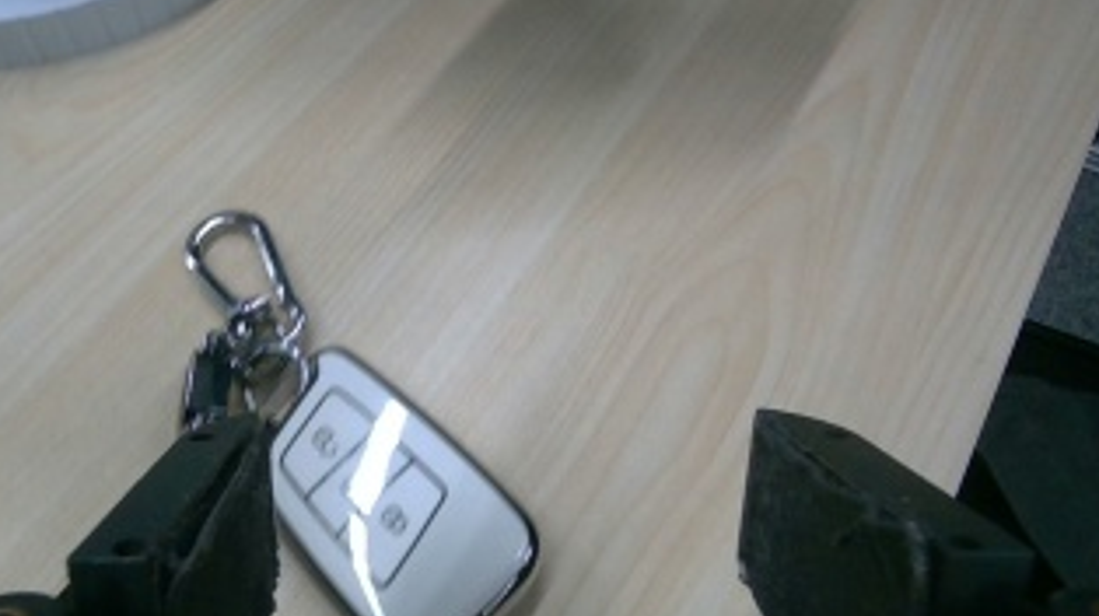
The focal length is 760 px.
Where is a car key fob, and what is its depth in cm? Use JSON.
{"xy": [411, 533], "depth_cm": 14.8}
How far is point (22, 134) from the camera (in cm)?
21.4
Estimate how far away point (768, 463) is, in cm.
9.4
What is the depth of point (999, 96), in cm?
21.9
